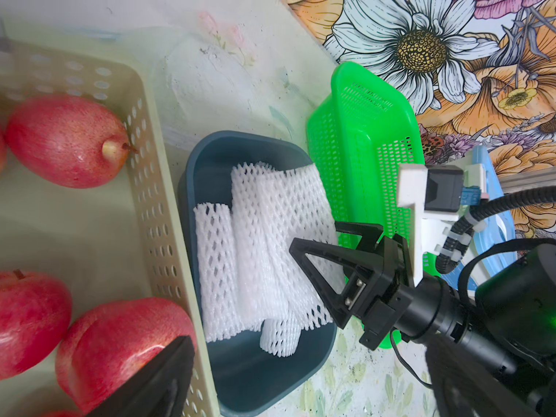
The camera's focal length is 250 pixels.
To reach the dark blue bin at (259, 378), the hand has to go left.
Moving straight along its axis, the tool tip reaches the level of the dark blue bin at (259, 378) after 3.7in.
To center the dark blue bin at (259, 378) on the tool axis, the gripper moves 2.2in to the left and 6.9in down.
